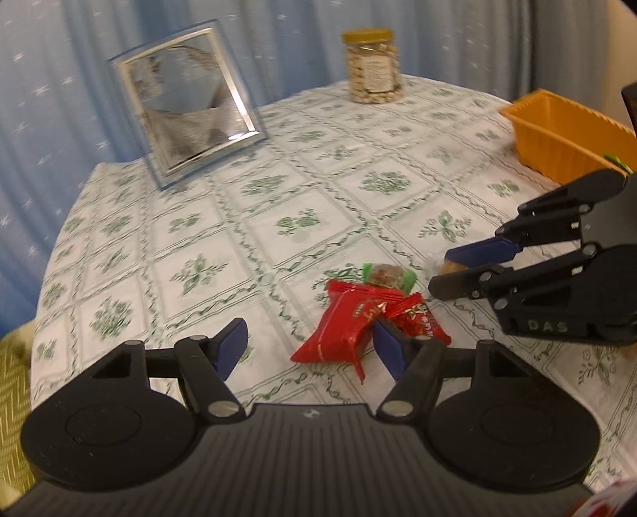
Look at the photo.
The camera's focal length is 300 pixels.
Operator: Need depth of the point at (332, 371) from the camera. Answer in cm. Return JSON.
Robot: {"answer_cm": 17.1}
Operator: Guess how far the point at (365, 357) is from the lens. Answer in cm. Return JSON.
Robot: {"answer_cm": 17.3}
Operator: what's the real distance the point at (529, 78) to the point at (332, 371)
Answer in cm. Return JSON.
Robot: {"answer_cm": 148.8}
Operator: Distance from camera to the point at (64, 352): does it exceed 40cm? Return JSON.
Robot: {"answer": false}
